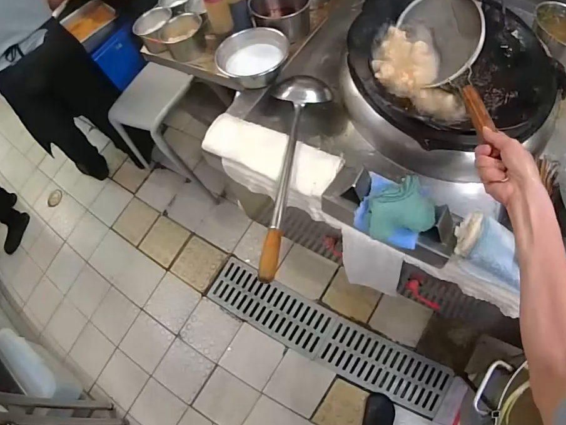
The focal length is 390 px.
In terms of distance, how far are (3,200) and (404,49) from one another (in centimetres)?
240.8

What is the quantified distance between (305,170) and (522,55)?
59.1 cm

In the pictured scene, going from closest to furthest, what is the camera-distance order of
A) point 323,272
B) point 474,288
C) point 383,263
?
point 474,288
point 383,263
point 323,272

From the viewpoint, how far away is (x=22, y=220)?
195.9cm

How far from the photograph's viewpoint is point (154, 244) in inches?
68.90

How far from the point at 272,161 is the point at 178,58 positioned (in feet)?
1.563

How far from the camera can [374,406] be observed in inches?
50.18

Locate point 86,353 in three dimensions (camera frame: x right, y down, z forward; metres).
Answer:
(-0.921, 0.668, 1.563)

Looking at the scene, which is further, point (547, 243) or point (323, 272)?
point (323, 272)

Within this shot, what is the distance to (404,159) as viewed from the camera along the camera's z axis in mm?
841

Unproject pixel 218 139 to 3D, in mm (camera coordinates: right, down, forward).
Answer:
(-139, -154, 810)

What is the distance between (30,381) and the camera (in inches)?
41.38

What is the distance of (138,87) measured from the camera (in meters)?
1.546

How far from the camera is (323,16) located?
3.255 ft

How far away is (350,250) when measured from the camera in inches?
31.53

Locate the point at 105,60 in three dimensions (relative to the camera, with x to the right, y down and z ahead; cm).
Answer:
(-82.9, -69.3, 155.9)

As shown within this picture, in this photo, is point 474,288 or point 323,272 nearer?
point 474,288

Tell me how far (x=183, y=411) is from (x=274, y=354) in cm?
46.1

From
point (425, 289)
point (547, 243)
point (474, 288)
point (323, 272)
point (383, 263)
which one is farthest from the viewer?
point (323, 272)

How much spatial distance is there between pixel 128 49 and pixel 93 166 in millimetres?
682

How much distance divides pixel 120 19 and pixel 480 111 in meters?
1.698

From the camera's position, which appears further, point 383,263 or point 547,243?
point 383,263

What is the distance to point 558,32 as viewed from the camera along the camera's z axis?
0.757 m
